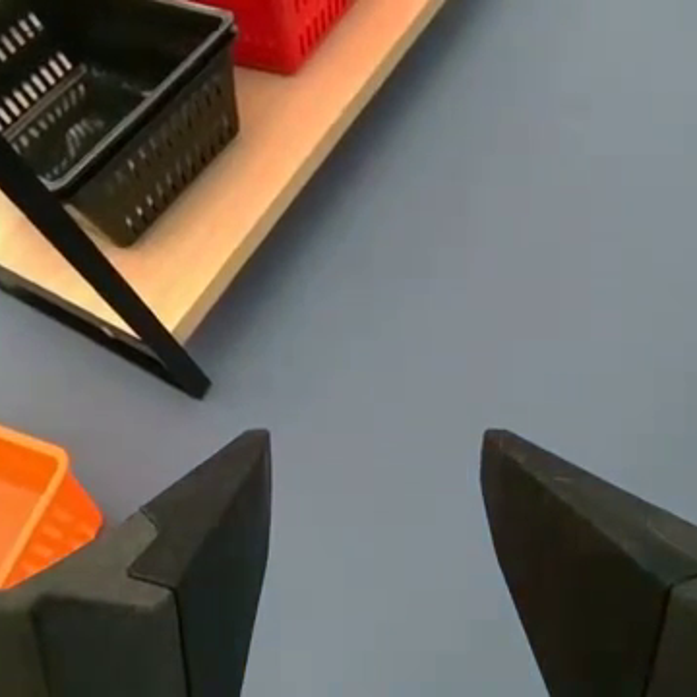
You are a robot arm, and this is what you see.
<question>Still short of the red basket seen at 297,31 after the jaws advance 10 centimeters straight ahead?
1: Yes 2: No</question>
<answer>1: Yes</answer>
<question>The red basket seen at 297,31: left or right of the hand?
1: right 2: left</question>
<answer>2: left</answer>
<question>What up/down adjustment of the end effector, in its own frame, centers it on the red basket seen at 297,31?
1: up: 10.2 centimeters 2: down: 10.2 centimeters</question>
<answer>1: up: 10.2 centimeters</answer>
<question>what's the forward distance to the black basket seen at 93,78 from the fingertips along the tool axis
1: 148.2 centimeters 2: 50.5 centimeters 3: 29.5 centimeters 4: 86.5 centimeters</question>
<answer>3: 29.5 centimeters</answer>
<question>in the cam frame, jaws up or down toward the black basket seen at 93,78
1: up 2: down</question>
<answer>1: up</answer>
